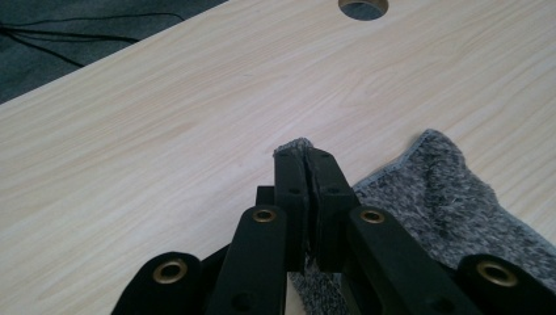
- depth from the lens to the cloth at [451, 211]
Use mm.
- Roughly 187 millimeters.
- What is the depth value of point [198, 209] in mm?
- Around 205 millimeters.
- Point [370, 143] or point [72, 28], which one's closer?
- That's point [370, 143].
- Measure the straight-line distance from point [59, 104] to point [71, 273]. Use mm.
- Estimated: 149 millimeters.
